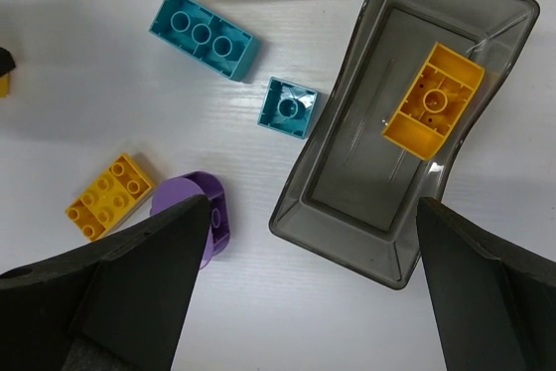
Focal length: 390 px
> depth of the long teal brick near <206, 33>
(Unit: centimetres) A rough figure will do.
26 cm
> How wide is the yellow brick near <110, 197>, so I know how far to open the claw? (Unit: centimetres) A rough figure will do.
3 cm
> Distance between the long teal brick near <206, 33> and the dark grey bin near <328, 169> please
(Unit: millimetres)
121 mm
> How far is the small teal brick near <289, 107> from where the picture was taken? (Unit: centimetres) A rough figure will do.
25 cm
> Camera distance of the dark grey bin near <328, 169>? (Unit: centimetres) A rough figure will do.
27 cm
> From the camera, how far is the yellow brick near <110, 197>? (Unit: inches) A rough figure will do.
11 in
